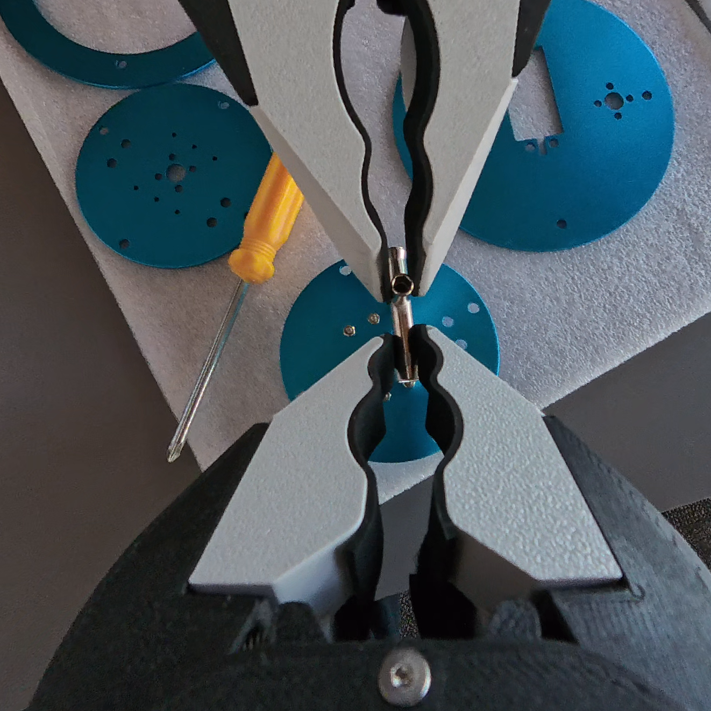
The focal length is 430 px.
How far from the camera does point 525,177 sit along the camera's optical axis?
178 mm

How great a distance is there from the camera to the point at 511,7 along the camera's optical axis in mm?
95

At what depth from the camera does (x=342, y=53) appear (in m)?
0.20

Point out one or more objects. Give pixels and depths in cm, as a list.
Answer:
- white foam sheet (649, 306): 16.5 cm
- yellow-handled screwdriver (266, 222): 17.2 cm
- cutout (537, 101): 18.4 cm
- medium disc (162, 177): 19.5 cm

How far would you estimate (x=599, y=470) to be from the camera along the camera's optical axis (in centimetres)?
7.6

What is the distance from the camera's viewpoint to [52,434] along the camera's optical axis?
18.7cm

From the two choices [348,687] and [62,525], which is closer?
[348,687]

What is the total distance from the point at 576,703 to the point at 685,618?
0.075ft

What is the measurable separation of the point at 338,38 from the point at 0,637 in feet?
0.75

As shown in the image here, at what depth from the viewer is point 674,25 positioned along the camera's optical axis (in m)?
0.18

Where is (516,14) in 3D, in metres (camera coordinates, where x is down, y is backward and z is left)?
(-0.076, -0.096, -0.037)

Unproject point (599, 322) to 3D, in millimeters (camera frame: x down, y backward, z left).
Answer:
(-13, -166, -101)

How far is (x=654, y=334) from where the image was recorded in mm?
163

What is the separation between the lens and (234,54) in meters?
0.10

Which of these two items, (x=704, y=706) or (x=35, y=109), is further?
(x=35, y=109)

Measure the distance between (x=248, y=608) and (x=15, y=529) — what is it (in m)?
0.17

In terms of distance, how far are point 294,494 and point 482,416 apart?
0.142 ft

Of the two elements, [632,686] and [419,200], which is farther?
[419,200]
